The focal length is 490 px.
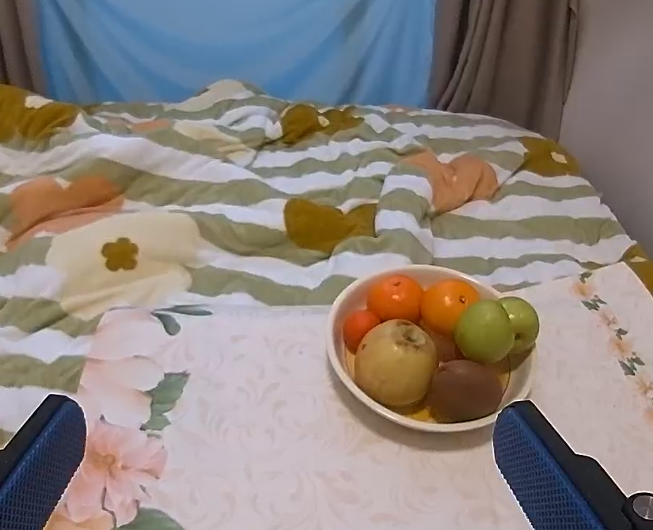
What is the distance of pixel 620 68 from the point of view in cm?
109.6

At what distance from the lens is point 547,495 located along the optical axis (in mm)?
83

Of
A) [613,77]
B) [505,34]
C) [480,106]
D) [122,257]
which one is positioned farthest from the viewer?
[480,106]

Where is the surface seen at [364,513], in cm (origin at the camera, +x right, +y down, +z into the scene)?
(3.1, 18.9, 33.7)

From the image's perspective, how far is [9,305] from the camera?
716 mm

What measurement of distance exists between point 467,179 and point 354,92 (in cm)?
72.8

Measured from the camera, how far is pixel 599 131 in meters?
1.240

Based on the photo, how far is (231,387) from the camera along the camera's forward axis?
0.423 metres

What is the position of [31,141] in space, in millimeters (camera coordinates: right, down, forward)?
(-660, -279, 929)

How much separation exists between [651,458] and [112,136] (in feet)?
3.414

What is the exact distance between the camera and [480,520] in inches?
13.06

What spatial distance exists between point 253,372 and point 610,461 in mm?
348

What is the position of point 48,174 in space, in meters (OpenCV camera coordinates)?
(-0.574, -0.189, 0.884)

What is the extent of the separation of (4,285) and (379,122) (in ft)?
3.245

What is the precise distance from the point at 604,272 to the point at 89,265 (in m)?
0.792

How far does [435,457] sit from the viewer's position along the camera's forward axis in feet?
1.238

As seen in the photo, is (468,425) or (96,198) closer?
(468,425)

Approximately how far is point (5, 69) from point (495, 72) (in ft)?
5.237

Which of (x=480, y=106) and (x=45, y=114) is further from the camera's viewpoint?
(x=480, y=106)

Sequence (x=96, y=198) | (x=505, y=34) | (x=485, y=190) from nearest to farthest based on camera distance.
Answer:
(x=96, y=198), (x=485, y=190), (x=505, y=34)

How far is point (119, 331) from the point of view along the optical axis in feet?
1.510

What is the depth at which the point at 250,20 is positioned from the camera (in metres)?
1.417

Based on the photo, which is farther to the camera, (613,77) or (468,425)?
(613,77)
